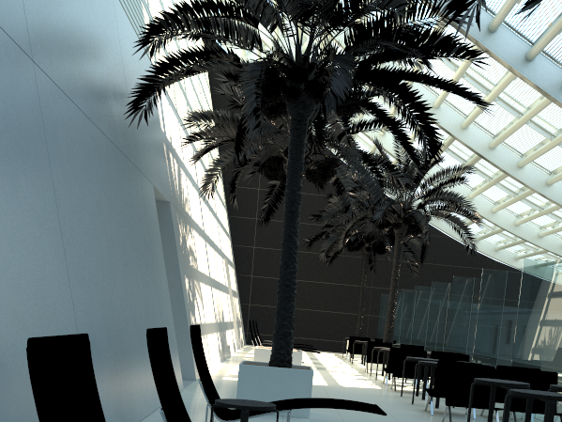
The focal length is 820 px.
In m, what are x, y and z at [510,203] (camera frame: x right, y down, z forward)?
(7.54, -0.25, 27.45)

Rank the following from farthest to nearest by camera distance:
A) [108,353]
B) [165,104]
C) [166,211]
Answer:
[165,104]
[166,211]
[108,353]

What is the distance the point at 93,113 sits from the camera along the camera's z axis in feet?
31.3

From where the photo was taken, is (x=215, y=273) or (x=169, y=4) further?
(x=215, y=273)

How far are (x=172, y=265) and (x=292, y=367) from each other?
4516 millimetres

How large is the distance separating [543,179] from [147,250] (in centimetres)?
1519

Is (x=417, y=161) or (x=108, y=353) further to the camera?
(x=417, y=161)

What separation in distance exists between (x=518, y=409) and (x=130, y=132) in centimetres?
674

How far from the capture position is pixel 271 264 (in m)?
36.1

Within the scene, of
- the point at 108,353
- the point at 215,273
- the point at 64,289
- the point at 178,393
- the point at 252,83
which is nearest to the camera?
the point at 178,393

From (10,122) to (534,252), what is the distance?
96.0 feet

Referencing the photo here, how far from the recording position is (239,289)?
3599cm

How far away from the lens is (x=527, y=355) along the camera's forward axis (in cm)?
1352

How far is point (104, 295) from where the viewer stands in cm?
838

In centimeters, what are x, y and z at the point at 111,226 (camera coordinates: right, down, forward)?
(-189, 18, 941)

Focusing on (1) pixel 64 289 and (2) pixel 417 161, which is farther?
(2) pixel 417 161

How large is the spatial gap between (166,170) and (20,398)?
10.7 metres

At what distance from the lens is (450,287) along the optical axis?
22024 millimetres

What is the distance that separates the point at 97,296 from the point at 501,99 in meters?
15.2

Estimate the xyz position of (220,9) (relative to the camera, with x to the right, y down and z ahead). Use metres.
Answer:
(-0.77, -2.54, 11.73)

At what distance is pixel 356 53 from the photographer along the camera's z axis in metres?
11.4

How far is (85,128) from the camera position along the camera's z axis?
354 inches

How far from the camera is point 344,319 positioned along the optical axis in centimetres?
3582
